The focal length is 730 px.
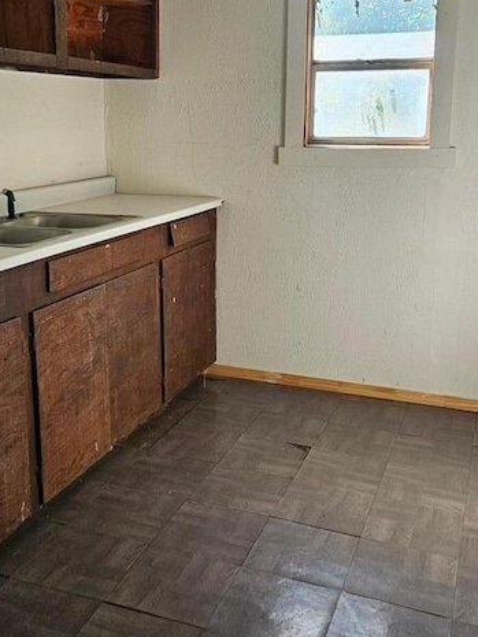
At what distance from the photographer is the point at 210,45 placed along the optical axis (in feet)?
11.2

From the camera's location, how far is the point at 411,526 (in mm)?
2466

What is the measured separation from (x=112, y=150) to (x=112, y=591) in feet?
7.61

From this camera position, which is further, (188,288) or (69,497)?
(188,288)

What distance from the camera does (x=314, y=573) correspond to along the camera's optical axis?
7.25ft

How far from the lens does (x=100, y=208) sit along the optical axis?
315 centimetres

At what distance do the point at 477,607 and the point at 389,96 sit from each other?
2.12 meters

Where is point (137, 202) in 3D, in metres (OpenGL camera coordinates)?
(-0.47, 0.55, -3.38)

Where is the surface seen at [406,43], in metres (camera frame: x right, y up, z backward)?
(0.73, 1.21, -3.16)

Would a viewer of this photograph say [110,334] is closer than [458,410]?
Yes

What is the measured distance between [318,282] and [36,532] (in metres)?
1.75

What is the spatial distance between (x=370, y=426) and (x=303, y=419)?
290 millimetres

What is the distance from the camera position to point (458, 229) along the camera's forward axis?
3.24 meters

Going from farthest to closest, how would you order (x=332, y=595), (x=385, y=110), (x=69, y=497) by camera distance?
(x=385, y=110), (x=69, y=497), (x=332, y=595)

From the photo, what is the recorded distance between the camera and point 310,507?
8.41 ft

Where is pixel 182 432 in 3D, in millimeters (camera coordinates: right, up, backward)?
(-239, -475, -3125)

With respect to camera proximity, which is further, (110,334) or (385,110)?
(385,110)

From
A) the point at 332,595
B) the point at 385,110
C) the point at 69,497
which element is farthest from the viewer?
the point at 385,110

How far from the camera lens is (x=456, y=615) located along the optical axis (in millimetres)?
2047

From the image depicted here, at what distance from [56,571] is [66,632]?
0.89 ft

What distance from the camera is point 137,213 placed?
9.87ft

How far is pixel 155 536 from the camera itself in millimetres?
2372

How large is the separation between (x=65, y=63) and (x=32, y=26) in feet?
0.57
